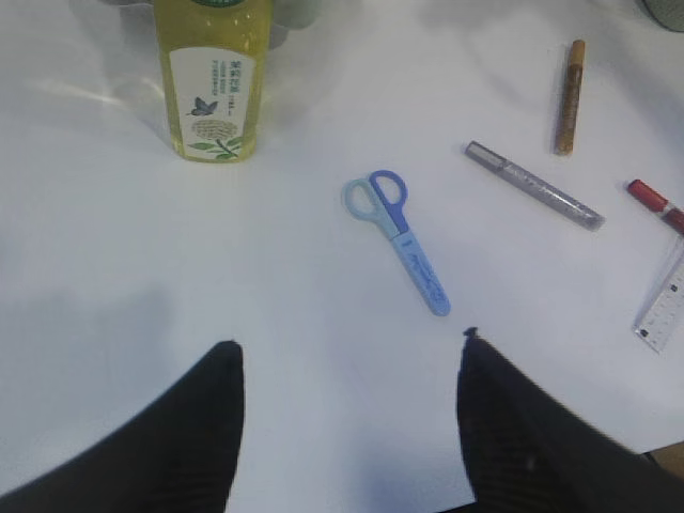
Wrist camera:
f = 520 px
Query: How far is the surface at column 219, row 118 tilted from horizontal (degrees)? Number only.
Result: 89
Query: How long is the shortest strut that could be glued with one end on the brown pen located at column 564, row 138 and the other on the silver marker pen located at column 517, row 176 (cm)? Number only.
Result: 4.0
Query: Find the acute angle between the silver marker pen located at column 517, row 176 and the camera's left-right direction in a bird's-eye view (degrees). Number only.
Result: 28
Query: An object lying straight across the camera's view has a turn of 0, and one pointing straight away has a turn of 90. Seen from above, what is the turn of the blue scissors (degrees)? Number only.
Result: 66
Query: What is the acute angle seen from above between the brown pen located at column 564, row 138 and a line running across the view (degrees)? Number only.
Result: 75
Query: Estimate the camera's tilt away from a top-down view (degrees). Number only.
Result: 22
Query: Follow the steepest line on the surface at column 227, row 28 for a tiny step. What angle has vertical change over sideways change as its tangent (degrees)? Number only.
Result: 62
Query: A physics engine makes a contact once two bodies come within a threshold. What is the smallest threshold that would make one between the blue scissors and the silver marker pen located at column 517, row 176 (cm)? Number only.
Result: 6.8
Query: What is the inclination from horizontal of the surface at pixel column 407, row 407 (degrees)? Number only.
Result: 0
